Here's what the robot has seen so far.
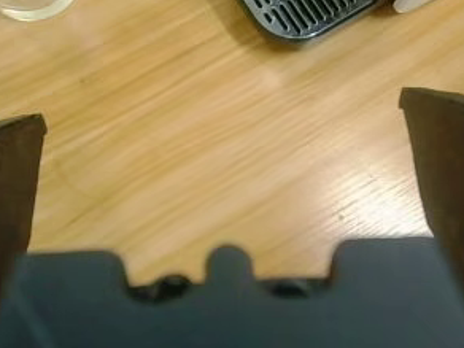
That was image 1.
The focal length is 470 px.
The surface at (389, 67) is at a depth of 32 centimetres.
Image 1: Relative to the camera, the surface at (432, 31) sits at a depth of 33 centimetres.
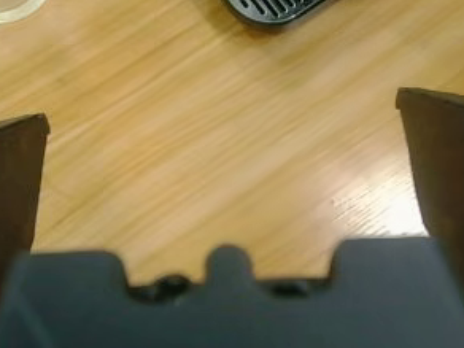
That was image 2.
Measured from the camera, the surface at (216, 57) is 30 centimetres away.
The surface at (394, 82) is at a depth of 31 centimetres.
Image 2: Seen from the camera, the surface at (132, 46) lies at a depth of 30 centimetres.
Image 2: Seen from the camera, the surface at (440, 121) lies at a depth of 10 centimetres.
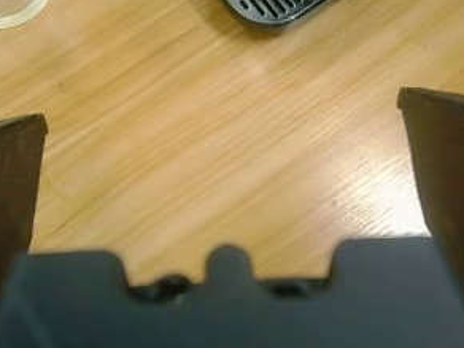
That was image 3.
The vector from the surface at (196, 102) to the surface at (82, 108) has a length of 7 centimetres.
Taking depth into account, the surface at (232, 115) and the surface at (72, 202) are 11 centimetres apart.
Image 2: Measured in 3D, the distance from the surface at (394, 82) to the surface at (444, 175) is 22 centimetres.
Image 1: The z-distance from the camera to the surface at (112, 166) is 29 centimetres.
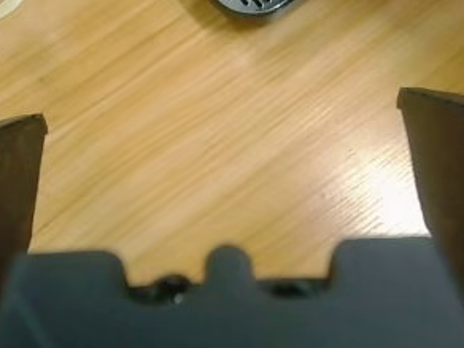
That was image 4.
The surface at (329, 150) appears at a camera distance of 29 centimetres.
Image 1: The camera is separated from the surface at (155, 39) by 31 centimetres.
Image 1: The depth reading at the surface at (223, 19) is 32 centimetres.
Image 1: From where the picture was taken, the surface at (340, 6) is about 30 centimetres away.
